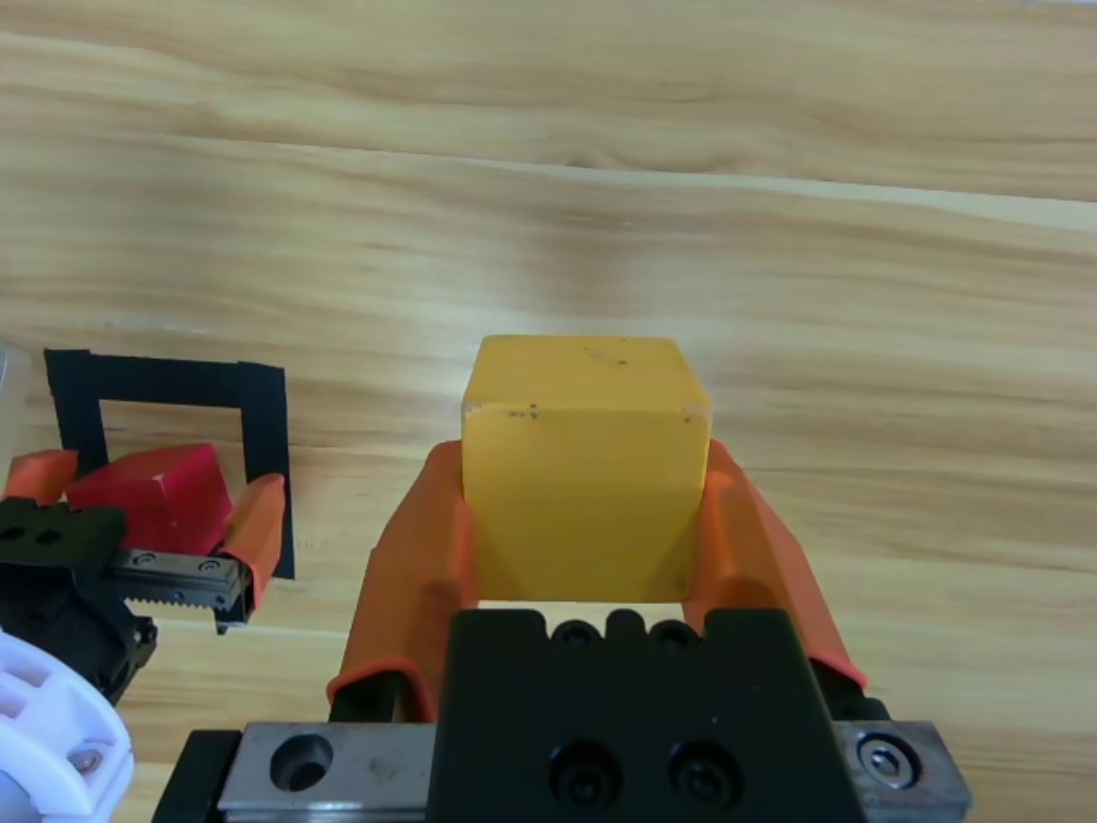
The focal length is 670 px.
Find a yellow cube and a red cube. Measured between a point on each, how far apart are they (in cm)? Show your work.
Yellow cube: at (587, 451), depth: about 11.2 cm
Red cube: at (170, 486), depth: about 26.0 cm
Difference across the image: about 15.5 cm
Depth difference = 26.0 - 11.2 = 14.8 cm
Straight-line distance = sqrt(difference across the image^2 + depth difference^2) = sqrt(15.5^2 + 14.8^2) = 21.4 cm
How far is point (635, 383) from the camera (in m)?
0.119
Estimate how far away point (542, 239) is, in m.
0.262
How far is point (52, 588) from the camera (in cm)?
19.2
